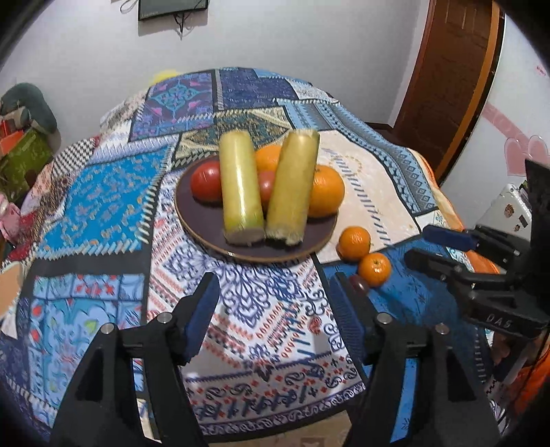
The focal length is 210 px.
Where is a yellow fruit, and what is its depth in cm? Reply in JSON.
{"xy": [329, 189], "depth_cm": 22.0}
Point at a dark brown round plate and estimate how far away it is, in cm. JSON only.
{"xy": [203, 221], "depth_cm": 20.5}
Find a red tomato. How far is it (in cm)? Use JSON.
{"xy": [205, 179], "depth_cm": 20.9}
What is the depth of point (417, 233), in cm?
24.4
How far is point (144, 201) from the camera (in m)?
0.226
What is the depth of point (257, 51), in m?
1.028
